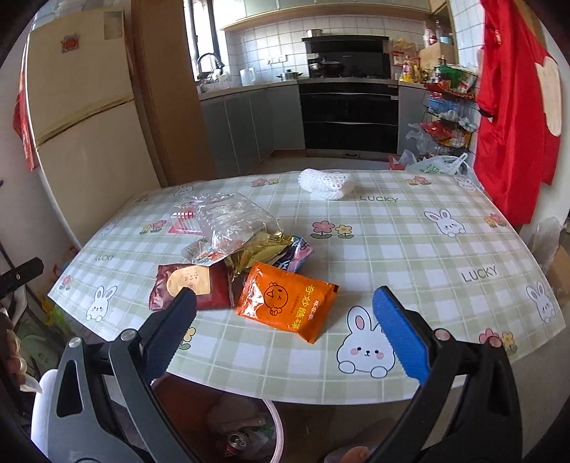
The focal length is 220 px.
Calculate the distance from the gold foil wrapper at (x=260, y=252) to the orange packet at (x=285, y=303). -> Approximately 0.086 m
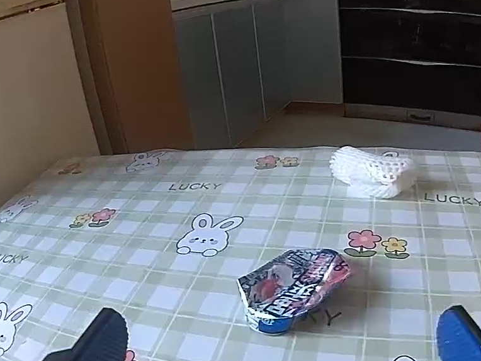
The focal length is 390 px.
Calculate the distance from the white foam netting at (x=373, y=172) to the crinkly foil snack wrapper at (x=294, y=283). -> Approximately 0.230 m
